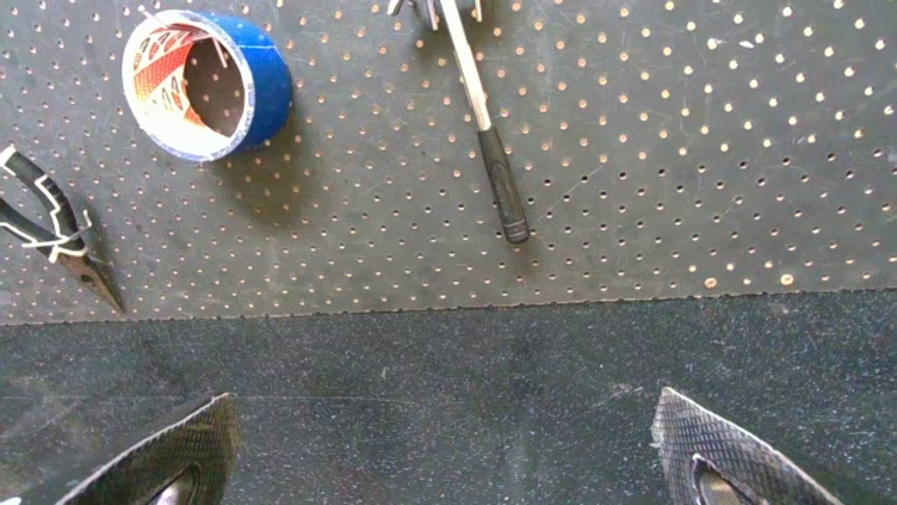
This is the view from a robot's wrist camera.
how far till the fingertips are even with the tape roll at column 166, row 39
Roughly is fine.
241 millimeters
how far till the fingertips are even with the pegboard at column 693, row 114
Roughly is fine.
234 millimeters
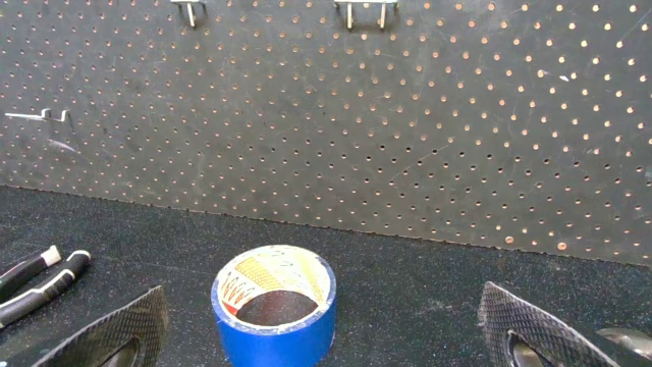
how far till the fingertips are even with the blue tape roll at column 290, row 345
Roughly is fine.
73 millimeters
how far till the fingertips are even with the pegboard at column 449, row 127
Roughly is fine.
235 millimeters
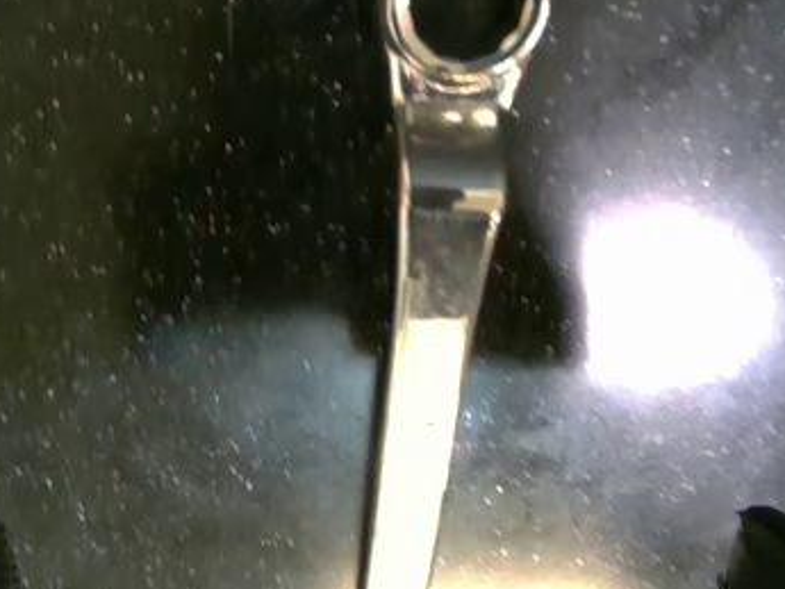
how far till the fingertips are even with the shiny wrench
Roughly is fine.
37 millimeters
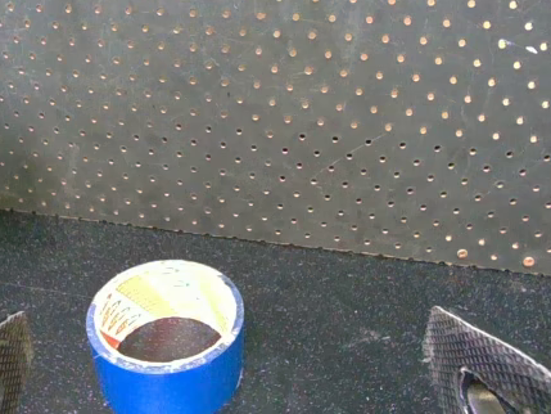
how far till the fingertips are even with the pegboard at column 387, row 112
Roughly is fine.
235 millimeters
